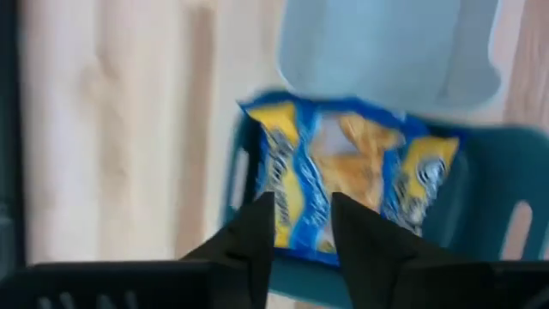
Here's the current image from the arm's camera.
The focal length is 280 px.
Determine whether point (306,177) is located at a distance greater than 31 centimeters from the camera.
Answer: No
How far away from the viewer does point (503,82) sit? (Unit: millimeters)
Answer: Its depth is about 247 millimeters.
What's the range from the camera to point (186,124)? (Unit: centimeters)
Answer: Maybe 30.3 centimeters.
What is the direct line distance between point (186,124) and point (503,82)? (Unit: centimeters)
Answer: I'd say 30.9 centimeters.
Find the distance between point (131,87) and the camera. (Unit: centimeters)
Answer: That's 31.0 centimeters.
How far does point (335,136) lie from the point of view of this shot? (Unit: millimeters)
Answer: It's about 187 millimeters away.
